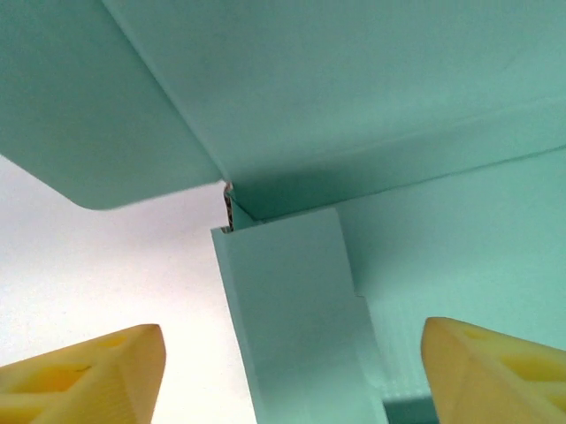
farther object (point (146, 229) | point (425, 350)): point (146, 229)
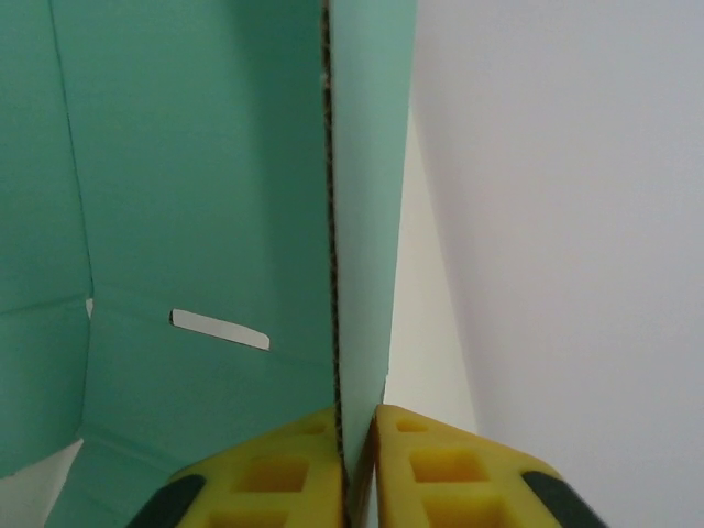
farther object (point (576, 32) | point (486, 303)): point (486, 303)
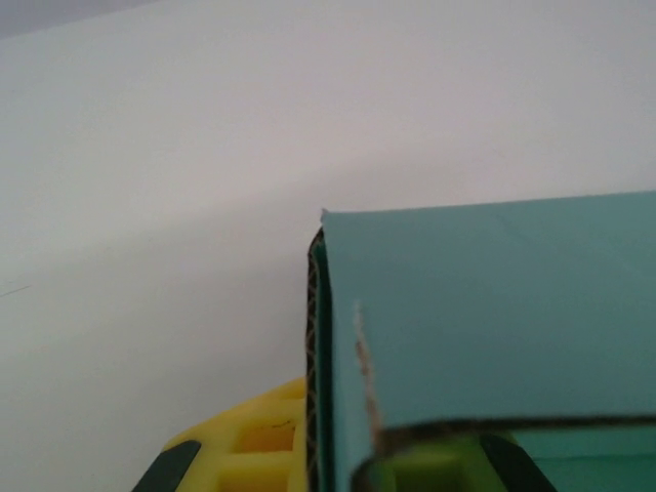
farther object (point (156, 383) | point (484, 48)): point (484, 48)
